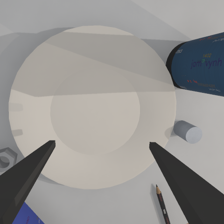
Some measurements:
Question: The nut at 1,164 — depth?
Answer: 21.9 centimetres, roughly.

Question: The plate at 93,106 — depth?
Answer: 22.8 centimetres, roughly.

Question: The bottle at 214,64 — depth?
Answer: 15.7 centimetres, roughly.

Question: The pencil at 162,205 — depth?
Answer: 28.6 centimetres, roughly.

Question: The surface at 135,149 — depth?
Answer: 24.9 centimetres, roughly.

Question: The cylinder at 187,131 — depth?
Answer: 23.4 centimetres, roughly.

